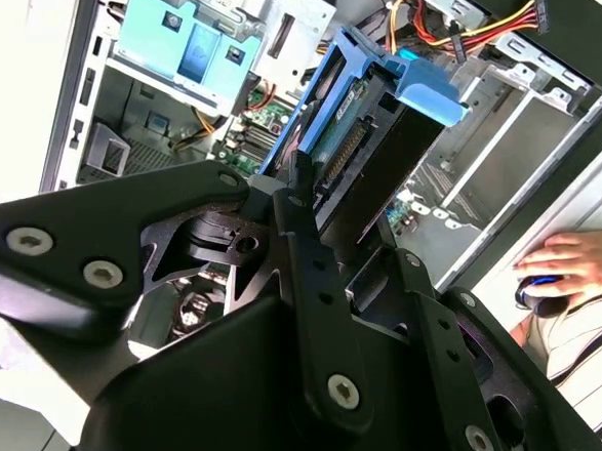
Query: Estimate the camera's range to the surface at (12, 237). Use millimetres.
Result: 65 mm.
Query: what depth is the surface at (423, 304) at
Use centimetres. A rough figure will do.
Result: 10 cm.
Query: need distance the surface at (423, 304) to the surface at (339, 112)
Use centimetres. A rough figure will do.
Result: 8 cm.
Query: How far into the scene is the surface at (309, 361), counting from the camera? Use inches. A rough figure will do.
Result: 3 in.
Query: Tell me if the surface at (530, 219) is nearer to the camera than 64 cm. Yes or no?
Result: Yes.
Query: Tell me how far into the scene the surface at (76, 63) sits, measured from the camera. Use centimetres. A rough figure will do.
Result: 26 cm.
